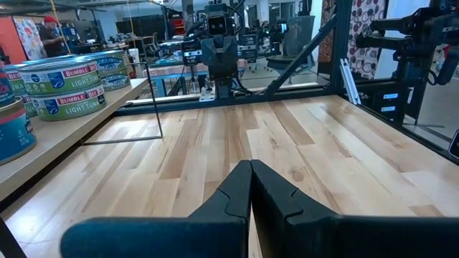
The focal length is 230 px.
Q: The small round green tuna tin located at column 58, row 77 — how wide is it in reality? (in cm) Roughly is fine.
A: Roughly 4 centimeters.
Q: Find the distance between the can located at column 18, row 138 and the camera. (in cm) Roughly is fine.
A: Somewhere near 20 centimeters.
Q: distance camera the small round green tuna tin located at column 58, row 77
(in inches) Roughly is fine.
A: Roughly 10 inches from the viewpoint.
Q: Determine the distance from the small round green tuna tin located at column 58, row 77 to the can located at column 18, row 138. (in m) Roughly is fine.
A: Straight line: 0.10 meters.
